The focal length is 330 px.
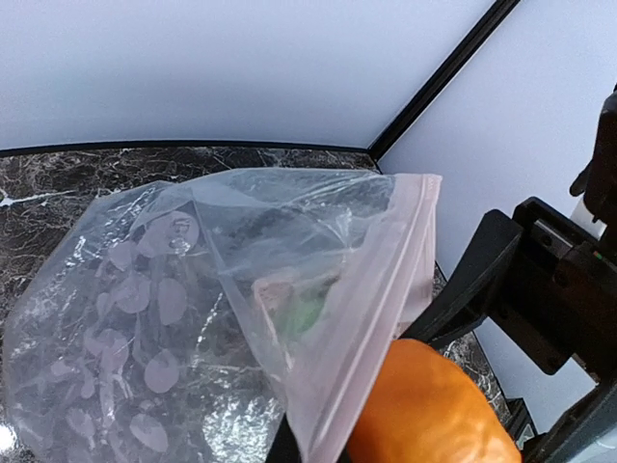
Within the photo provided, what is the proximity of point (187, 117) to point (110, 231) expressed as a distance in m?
0.26

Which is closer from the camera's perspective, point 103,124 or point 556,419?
point 103,124

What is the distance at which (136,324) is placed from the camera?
0.28m

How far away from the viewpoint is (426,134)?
2.422 ft

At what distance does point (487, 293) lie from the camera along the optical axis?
13.7cm

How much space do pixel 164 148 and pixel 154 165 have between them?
45mm

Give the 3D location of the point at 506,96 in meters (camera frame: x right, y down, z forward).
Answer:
(0.438, -0.288, 0.567)

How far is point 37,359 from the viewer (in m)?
0.23

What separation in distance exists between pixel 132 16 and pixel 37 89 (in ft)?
0.54

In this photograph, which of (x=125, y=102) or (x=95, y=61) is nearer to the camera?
(x=95, y=61)

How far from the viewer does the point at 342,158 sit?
0.72m

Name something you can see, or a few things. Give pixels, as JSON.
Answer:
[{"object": "pink zipper strip", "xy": [410, 250]}]

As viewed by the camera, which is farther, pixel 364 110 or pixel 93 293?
pixel 364 110

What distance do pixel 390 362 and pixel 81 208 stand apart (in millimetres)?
432

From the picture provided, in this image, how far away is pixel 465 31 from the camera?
1.872ft

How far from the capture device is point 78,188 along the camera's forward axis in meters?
0.38

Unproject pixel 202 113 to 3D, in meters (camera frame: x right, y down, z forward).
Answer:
(-0.163, -0.200, 0.515)

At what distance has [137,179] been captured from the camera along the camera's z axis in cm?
44.2
